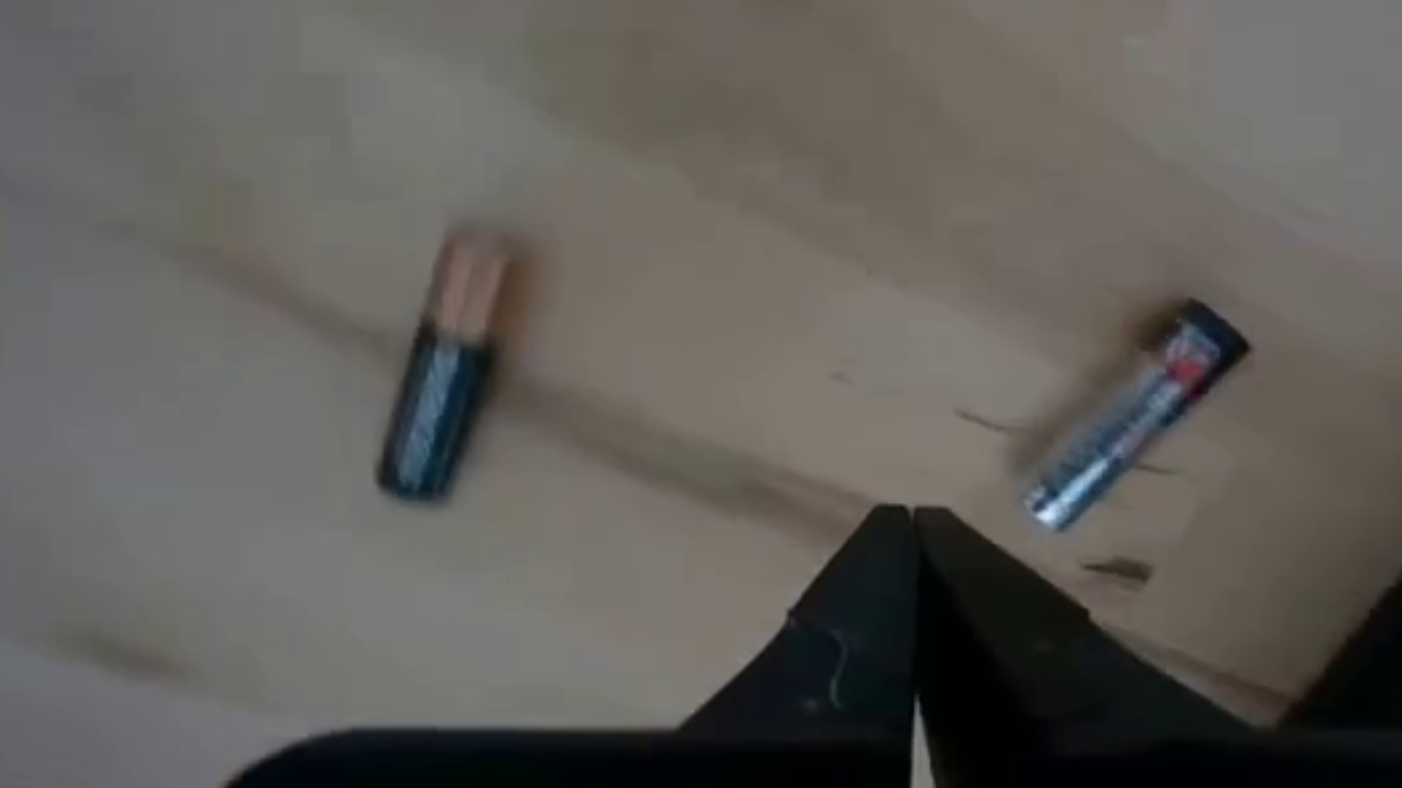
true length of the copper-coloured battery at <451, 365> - 49mm
